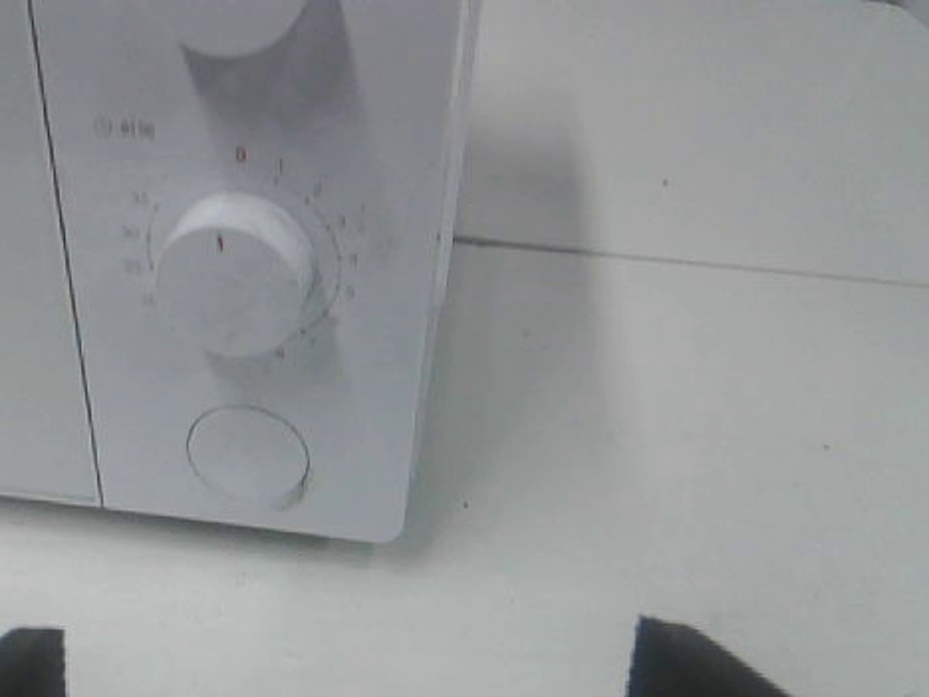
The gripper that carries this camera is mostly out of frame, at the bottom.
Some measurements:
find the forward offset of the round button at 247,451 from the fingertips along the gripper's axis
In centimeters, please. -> Still 16.3 centimetres.
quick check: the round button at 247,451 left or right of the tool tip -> Left.
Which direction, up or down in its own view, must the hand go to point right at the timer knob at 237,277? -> The answer is up.
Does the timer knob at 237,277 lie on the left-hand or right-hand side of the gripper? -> I'd say left.
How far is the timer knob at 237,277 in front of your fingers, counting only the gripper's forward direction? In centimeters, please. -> About 12.9 centimetres along the axis.
